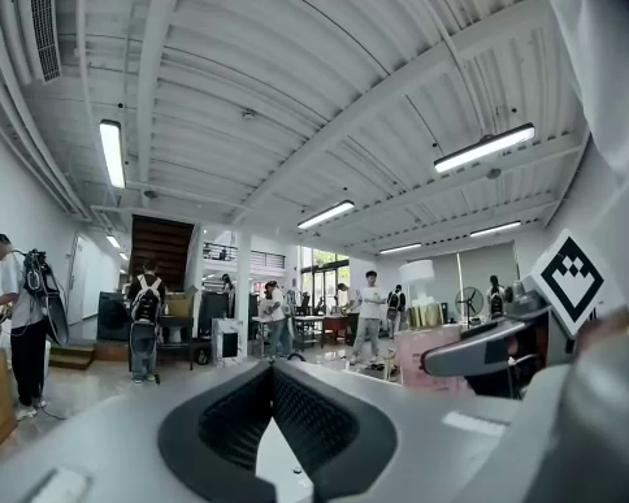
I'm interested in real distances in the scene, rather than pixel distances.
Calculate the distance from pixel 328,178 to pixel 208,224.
Pixel 328,178 and pixel 208,224 sit about 7.8 feet from each other.
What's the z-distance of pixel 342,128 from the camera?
Pixel 342,128 sits 5.6 feet from the camera.
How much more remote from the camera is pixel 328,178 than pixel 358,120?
Along the depth axis, pixel 328,178 lies beyond pixel 358,120 by 3.9 feet.
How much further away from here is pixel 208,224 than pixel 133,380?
Relative to the camera, pixel 208,224 is deeper than pixel 133,380 by 6.4 feet.
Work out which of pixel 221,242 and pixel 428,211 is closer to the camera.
Looking at pixel 221,242 and pixel 428,211, what sits nearer the lens is pixel 428,211.
